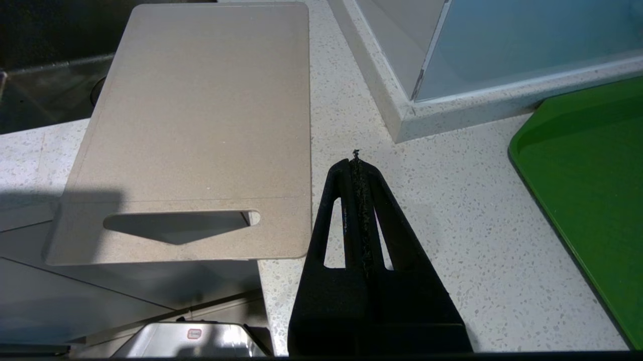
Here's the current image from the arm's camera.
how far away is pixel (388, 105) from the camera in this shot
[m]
Roughly 0.345 m
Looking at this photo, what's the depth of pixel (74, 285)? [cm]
Roughly 59.9 cm
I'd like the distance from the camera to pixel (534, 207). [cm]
Roughly 32.0 cm
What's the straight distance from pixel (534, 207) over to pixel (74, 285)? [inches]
Roughly 29.6 in
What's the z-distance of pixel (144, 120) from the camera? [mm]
Roughly 374 mm
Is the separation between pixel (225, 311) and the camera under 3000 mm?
Yes
